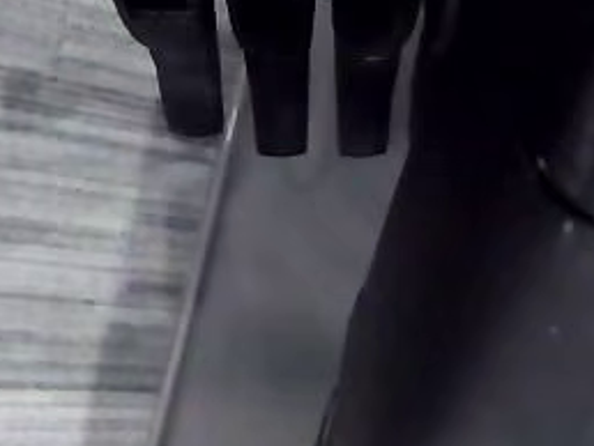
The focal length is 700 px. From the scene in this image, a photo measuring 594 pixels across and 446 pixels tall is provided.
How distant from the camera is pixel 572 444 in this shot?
0.065 m

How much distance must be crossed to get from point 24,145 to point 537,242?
0.650 m

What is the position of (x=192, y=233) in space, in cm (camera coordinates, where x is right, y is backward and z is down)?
(-10.3, -72.0, 1.2)

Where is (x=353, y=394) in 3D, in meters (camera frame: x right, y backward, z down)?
(0.007, -0.079, 0.020)

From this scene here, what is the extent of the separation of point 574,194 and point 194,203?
669 millimetres

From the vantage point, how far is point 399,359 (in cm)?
7.1

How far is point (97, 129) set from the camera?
2.174ft

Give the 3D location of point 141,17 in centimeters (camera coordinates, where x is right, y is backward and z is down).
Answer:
(-2.3, -10.9, -3.1)

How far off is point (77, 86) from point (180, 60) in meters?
0.558

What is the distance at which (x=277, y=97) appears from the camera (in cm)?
14.8

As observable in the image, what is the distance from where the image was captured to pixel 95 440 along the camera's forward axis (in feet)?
2.493

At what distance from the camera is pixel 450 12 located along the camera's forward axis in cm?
7.4

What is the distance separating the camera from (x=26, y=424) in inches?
28.79

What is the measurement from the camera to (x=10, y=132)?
0.642 meters

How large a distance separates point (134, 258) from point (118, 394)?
149 mm

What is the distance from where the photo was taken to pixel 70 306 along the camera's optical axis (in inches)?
27.82
